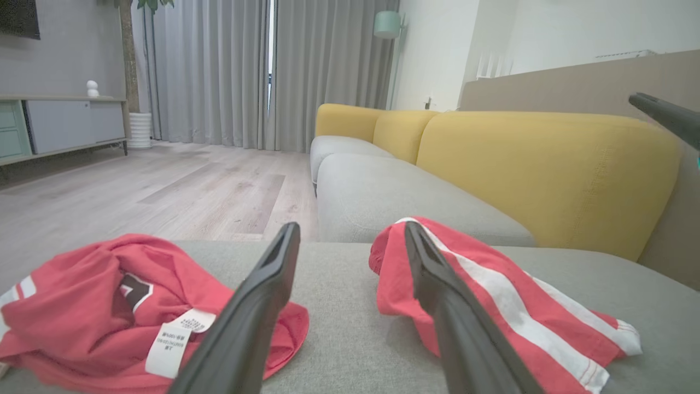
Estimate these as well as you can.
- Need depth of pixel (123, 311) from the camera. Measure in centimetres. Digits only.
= 20.0
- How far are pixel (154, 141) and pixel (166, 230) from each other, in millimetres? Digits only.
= 2656
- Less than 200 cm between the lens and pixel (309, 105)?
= No.
